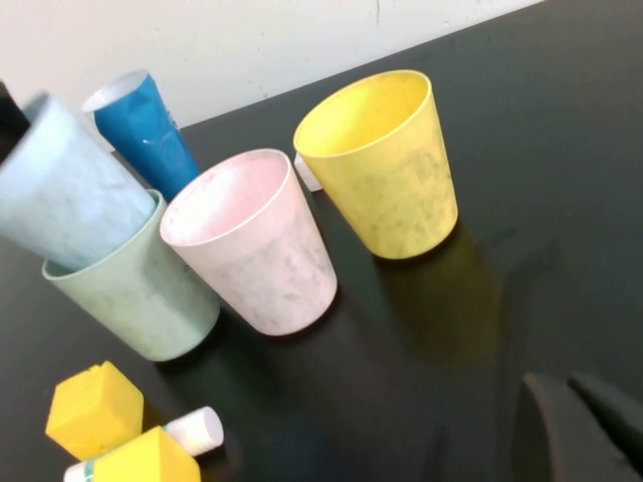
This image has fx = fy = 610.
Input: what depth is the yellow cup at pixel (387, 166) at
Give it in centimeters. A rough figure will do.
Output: The camera is 28 centimeters from the yellow cup at pixel (387, 166).
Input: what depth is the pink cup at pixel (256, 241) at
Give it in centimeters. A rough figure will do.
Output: The camera is 28 centimeters from the pink cup at pixel (256, 241).
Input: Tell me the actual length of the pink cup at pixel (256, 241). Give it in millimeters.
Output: Estimated 102 millimeters.
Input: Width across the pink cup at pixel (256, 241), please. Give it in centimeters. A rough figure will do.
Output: Best guess: 6 centimeters.
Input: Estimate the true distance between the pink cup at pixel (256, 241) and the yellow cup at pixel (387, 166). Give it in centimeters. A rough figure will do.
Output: roughly 7 centimeters
